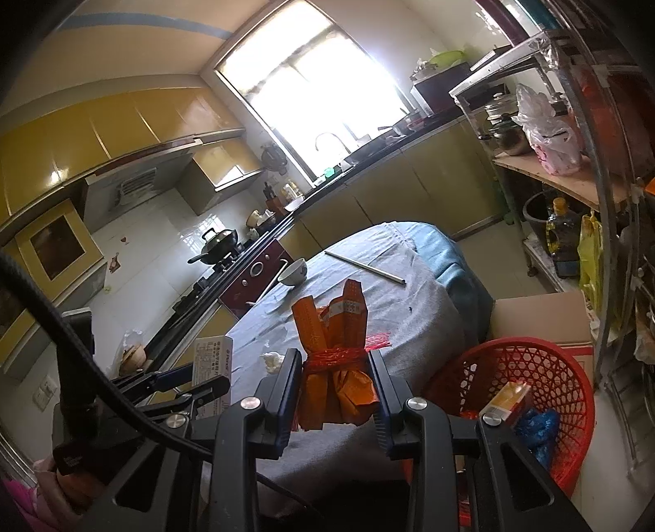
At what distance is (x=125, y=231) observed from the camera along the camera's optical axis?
48.46 inches

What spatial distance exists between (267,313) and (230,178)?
54.73 inches

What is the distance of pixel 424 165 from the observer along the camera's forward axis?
1.38 m

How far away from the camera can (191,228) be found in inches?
66.82

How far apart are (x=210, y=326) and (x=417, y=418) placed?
101.1 cm

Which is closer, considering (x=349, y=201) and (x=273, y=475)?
(x=273, y=475)

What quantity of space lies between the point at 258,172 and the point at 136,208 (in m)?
1.12

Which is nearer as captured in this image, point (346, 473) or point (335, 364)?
point (335, 364)

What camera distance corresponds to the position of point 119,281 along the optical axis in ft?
3.59

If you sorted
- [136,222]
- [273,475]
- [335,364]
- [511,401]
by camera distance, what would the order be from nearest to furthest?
[335,364] → [511,401] → [273,475] → [136,222]

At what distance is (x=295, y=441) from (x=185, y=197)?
1.94 meters

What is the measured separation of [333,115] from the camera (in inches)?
76.05

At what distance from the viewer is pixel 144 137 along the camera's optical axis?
1.11 metres

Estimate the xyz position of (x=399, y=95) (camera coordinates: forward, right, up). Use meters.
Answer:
(1.697, 0.582, 1.435)

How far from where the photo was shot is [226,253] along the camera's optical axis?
146.3cm

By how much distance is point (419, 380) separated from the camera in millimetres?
273

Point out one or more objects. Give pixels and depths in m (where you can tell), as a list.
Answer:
- basket (545, 369)
- tissue (272, 361): 0.463 m

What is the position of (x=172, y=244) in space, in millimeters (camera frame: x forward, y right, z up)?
(1510, -1062, 170)
